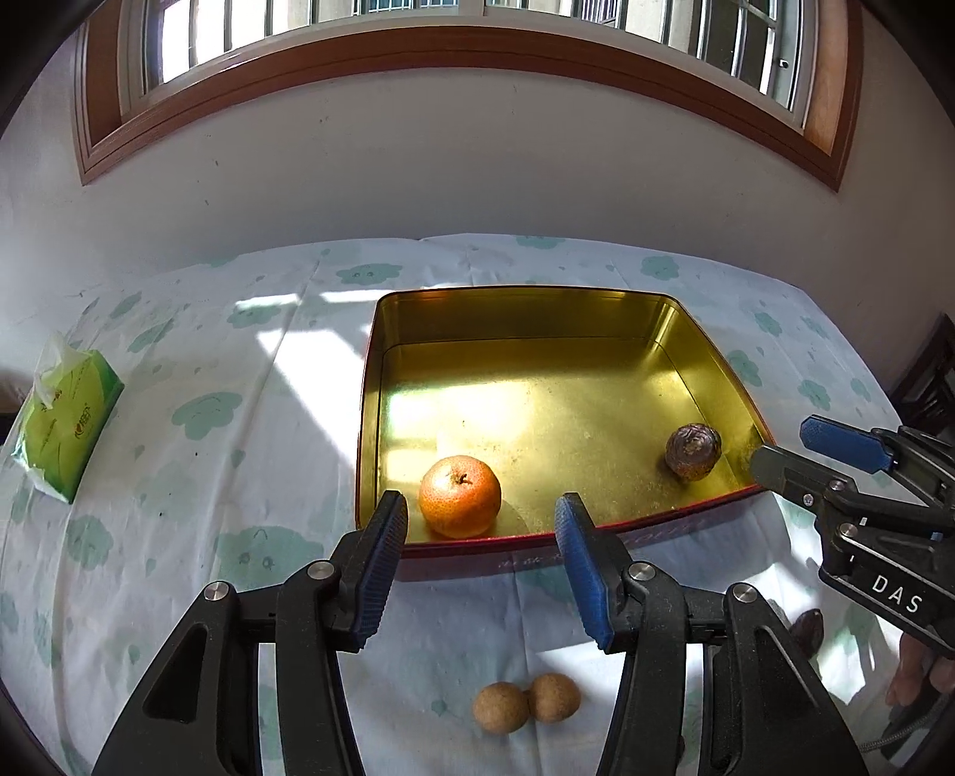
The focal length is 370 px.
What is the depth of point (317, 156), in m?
0.407
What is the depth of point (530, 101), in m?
0.376
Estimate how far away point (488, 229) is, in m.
0.521
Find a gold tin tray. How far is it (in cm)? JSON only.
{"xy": [568, 389], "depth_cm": 25.7}
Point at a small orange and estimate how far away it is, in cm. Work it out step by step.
Position in the image: (459, 496)
Edge pixels: (418, 497), (501, 497)
Span in pixels = 501 - 418 = 83 px
Real span: about 3.9 cm
Depth = focal length * real span / span in pixels = 370 * 3.9 / 83 = 17.4 cm
